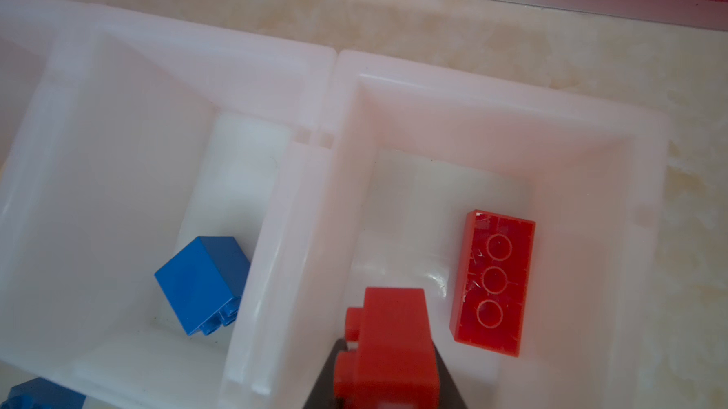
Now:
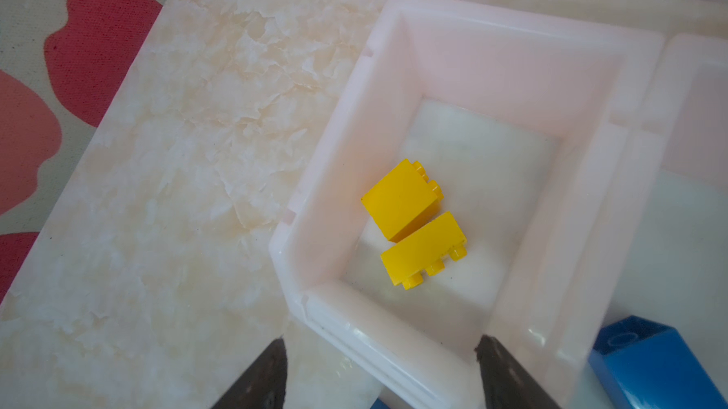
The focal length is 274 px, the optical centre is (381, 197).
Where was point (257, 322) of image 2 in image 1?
out of view
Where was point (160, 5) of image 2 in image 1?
out of view
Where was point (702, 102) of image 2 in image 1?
[155, 58]
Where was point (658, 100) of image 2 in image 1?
[70, 58]
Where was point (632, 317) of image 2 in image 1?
[228, 239]
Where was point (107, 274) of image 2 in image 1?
out of view
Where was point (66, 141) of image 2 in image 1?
out of view
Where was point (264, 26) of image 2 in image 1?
out of view
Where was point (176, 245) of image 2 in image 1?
out of view
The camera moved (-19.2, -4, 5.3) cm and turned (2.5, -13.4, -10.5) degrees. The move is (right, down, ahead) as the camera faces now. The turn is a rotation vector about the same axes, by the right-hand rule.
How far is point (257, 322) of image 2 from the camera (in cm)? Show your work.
Same point in image 1: out of view, so can't triangulate
Estimated depth ≈ 21.6 cm
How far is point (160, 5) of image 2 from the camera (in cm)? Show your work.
Same point in image 1: out of view, so can't triangulate
Estimated depth ≈ 40.3 cm
